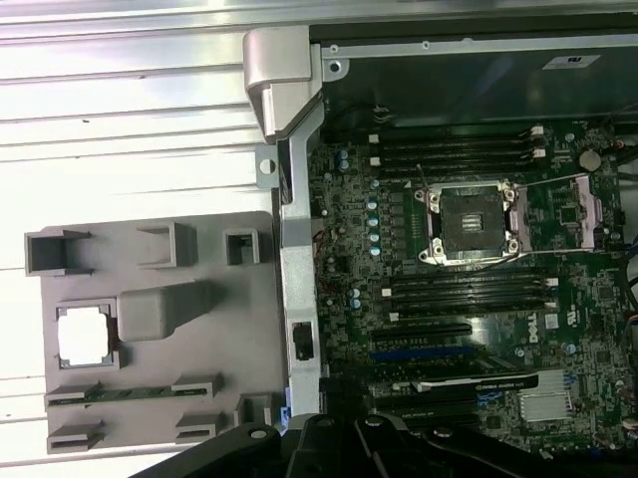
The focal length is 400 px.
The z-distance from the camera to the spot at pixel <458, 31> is 21.3 centimetres.
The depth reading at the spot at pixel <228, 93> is 38.0 centimetres.
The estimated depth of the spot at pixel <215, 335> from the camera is 36.5 centimetres.
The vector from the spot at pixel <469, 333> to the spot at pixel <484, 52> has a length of 23.9 centimetres.
